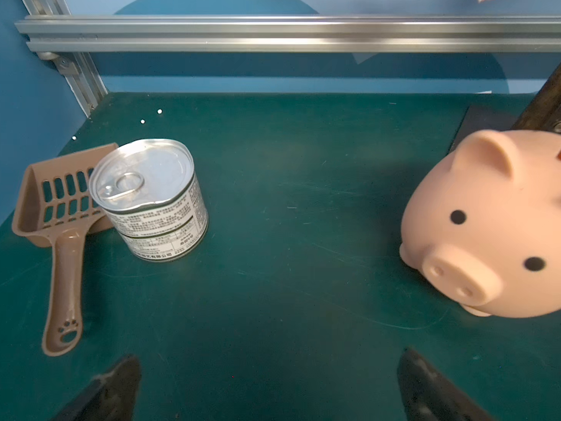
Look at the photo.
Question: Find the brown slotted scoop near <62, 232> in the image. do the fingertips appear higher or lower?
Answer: In the image, the fingertips appear lower than the brown slotted scoop near <62, 232>.

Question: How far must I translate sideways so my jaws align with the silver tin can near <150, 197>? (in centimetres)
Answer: It comes to 7.8 centimetres to the left.

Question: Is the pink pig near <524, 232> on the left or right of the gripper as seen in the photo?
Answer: Right, judging by the image.

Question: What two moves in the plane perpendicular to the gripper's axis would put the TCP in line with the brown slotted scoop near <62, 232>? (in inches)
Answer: It's 6.3 inches to the left and 0.9 inches down in the gripper's frame.

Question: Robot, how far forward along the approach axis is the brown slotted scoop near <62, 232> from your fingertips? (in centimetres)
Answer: Approximately 10.5 centimetres.

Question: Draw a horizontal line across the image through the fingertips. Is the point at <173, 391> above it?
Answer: No.

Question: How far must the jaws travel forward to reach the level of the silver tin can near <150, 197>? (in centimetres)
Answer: Close to 9.2 centimetres.

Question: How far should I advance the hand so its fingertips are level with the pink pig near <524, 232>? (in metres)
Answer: 0.040 metres or so.

